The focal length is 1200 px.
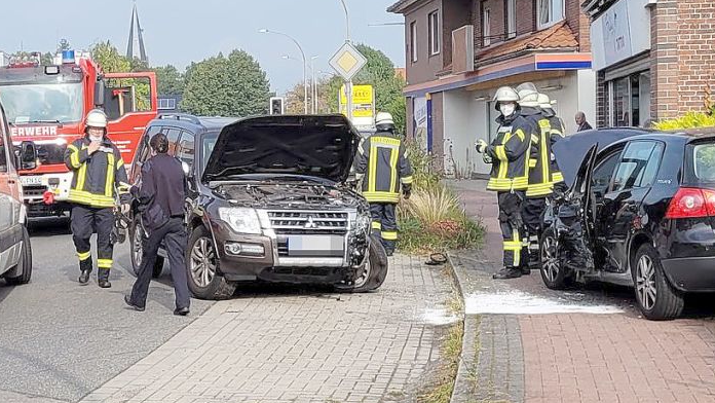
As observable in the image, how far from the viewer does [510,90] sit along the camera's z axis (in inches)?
510

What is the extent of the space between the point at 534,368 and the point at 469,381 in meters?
0.65

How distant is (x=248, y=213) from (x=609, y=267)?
348cm

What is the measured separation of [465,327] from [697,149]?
2326mm

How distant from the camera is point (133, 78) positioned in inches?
1046

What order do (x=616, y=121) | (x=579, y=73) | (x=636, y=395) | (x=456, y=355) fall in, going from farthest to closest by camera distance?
1. (x=579, y=73)
2. (x=616, y=121)
3. (x=456, y=355)
4. (x=636, y=395)

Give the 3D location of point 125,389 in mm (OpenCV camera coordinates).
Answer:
(-1527, 1237, 7952)

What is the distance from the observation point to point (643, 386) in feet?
23.7

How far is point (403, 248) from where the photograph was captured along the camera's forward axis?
1667 cm

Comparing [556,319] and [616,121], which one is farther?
[616,121]

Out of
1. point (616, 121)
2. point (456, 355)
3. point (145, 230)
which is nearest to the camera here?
point (456, 355)

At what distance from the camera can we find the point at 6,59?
874 inches

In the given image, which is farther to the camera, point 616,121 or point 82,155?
point 616,121

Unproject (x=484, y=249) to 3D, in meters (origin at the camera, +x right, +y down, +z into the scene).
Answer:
(1.70, 0.64, 16.05)

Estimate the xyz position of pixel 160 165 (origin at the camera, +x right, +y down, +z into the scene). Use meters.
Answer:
(-1.82, -0.34, 11.14)

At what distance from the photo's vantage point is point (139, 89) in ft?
92.7

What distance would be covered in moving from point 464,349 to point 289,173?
467cm

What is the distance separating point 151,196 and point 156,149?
46cm

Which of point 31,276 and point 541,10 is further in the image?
point 541,10

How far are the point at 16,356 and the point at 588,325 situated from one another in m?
4.50

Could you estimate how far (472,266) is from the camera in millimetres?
14048

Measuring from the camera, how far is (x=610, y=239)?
10.5m

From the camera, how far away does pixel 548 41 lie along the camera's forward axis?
2936 cm
